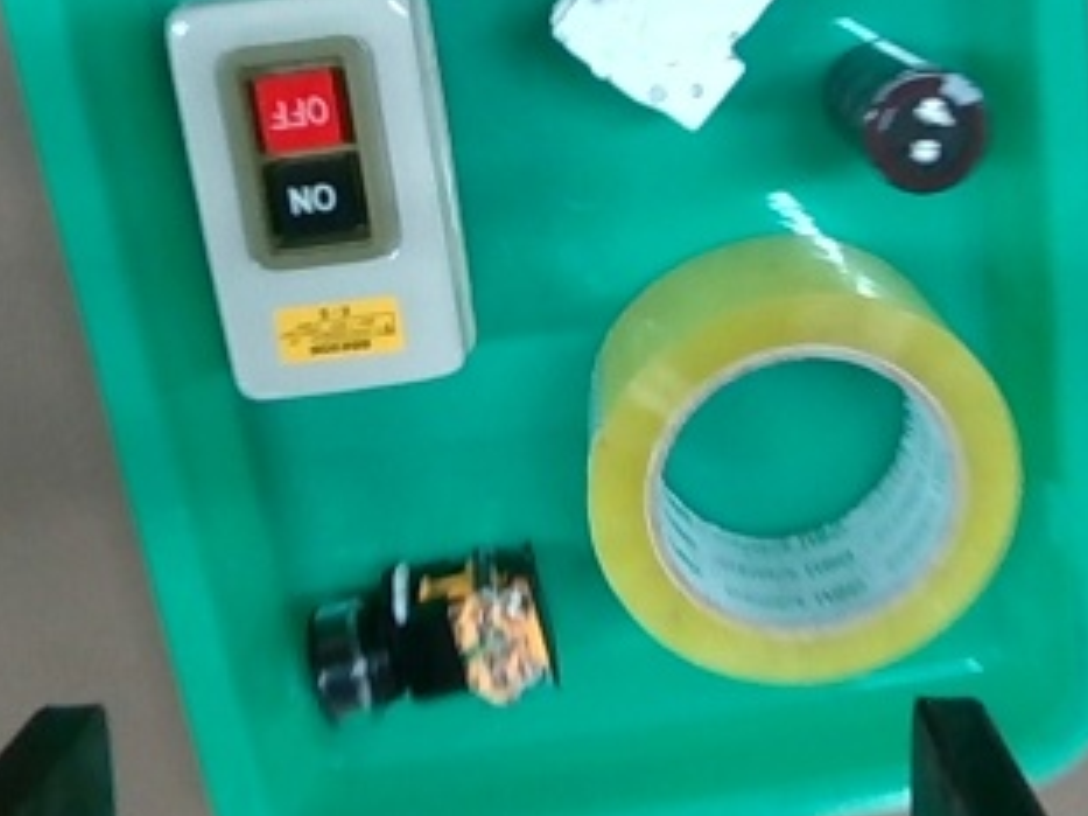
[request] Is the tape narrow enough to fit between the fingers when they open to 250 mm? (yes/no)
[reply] yes
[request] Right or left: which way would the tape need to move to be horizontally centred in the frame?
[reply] left
